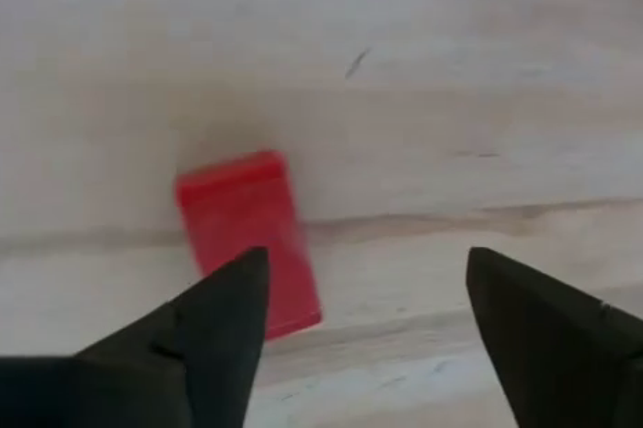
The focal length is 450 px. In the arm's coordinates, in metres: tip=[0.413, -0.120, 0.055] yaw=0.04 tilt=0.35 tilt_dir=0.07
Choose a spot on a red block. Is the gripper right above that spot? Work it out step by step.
Red block: pixel (232, 195)
Where the gripper would land: (302, 190)
Offset right in the picture ≈ -0.027 m
Offset up in the picture ≈ 0.006 m
Picture right, in the arm's axes = (cos(yaw), sin(yaw)) = (cos(0.04), sin(0.04)) = (0.999, 0.040)
Picture up, in the arm's axes = (-sin(yaw), cos(yaw)) = (-0.040, 0.999)
Move = offset right × picture right + offset up × picture up = -0.027 × (0.999, 0.040) + 0.006 × (-0.040, 0.999) = (-0.027, 0.005) m
Target = tip + move = (0.413, -0.120) + (-0.027, 0.005) = (0.386, -0.115) m
Distance to move = √((-0.027)² + 0.005²) = 0.027 m
Lined up (within 0.02 m)? 0.027 ≥ 0.02, so no
